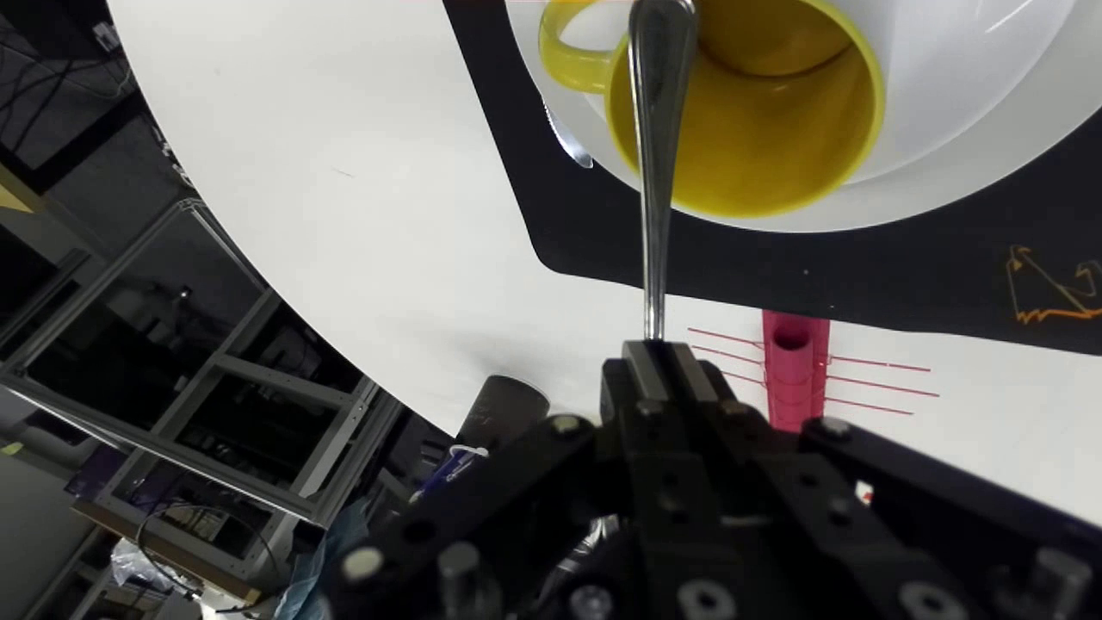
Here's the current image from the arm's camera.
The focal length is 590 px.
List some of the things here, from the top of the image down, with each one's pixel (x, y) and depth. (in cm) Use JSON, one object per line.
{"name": "white plate", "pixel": [977, 63], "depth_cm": 22.0}
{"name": "yellow mug", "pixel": [785, 99], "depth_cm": 24.2}
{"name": "black placemat", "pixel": [1012, 259], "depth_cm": 31.0}
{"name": "pink plastic holder", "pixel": [795, 347], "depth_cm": 42.0}
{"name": "black cylinder", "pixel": [504, 407], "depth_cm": 67.9}
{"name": "metal frame", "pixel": [365, 416], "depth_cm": 233.8}
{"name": "clear plastic bag", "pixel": [127, 561], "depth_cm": 210.6}

